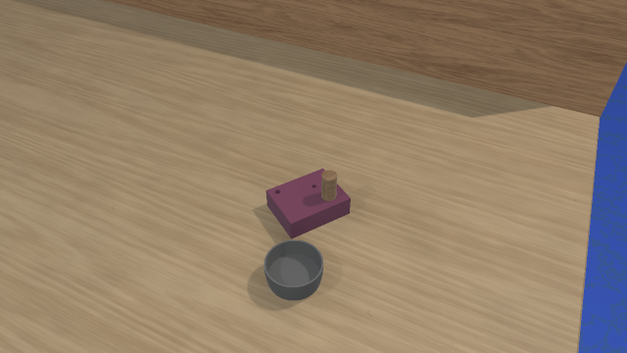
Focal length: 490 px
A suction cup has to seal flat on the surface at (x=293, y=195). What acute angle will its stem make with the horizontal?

90°

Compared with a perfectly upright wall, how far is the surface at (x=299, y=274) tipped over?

90°

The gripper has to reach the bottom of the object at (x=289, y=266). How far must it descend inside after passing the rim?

0.8 inches

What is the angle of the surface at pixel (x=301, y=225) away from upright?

1°

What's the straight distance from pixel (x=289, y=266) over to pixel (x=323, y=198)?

3.5 inches

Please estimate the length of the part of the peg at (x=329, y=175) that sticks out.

1.3 inches

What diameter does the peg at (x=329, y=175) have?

0.7 inches

